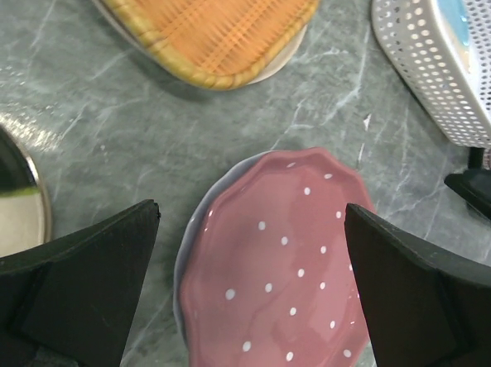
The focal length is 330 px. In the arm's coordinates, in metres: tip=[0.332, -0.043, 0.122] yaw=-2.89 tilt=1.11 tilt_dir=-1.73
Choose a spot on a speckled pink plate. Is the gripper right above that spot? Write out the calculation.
Speckled pink plate: at (269, 296)
Where the gripper would land: (161, 204)
Error right in the image ≈ 0.064 m
Error up in the image ≈ -0.066 m
Image right, in the arm's axes = (cos(yaw), sin(yaw)) = (cos(-2.89), sin(-2.89)) = (-0.969, -0.249)
Image up, in the arm's axes = (-sin(yaw), cos(yaw)) = (0.249, -0.969)
Move = error right · image right + error up · image up = 0.064 · (-0.969, -0.249) + (-0.066) · (0.249, -0.969) = (-0.078, 0.048) m
New position = tip + move = (0.332, -0.043) + (-0.078, 0.048) = (0.254, 0.005) m
Distance to move = √((-0.078)² + 0.048²) = 0.092 m
Lined up (within 0.02 m)? 0.092 ≥ 0.02, so no
